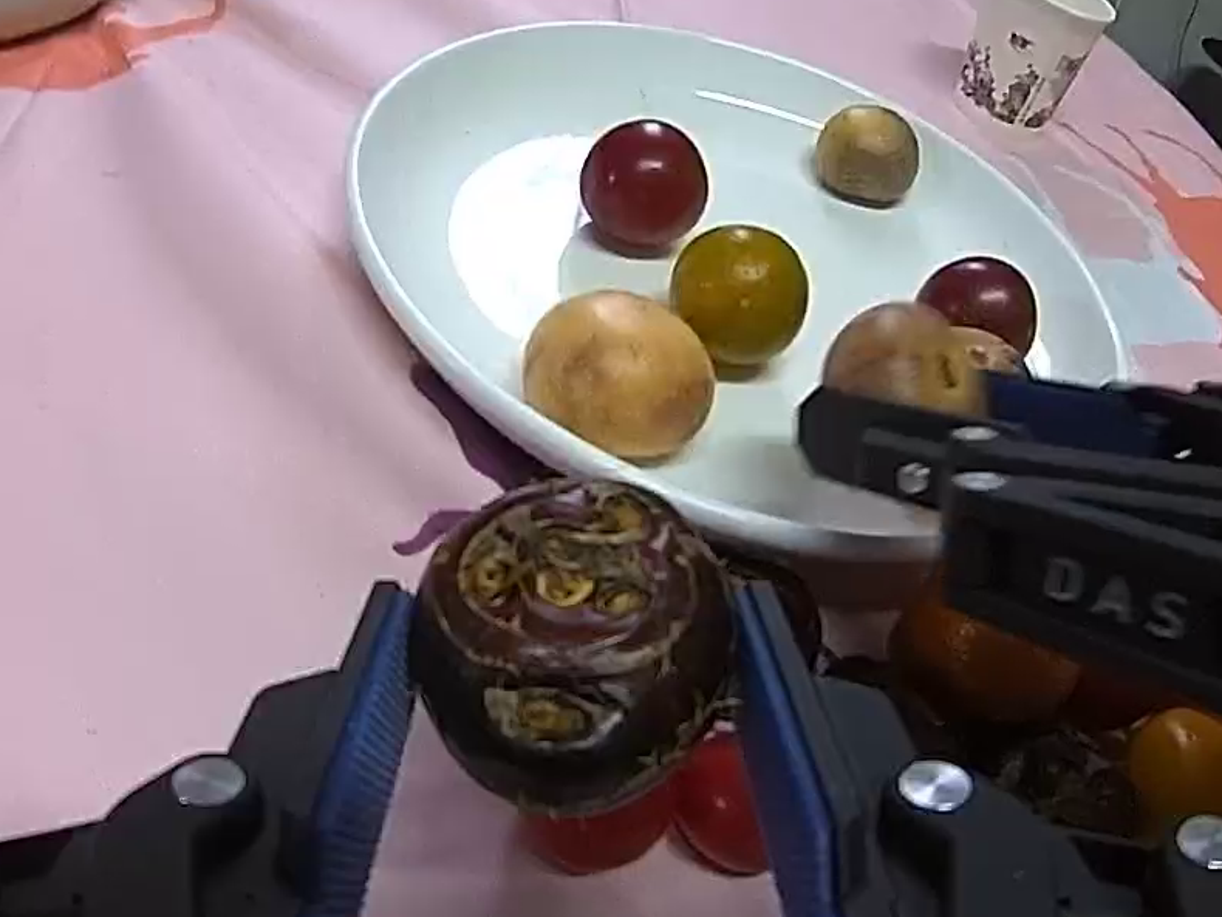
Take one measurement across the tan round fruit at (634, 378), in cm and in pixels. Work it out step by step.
True size ≈ 4.5 cm
Edge pixels: (537, 325), (705, 418)
Size in pixels = √((705 − 537)² + (418 − 325)²) = 192 px
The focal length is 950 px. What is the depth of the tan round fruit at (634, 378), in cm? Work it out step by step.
Depth = focal length × true size ÷ size in pixels = 950 × 4.5 ÷ 192 = 22.3 cm
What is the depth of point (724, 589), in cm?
11.4
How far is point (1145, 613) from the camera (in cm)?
9.9
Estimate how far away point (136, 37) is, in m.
0.348
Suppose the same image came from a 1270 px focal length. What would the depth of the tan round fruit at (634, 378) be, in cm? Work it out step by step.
Depth = focal length × true size ÷ size in pixels = 1270 × 4.5 ÷ 192 = 29.8 cm
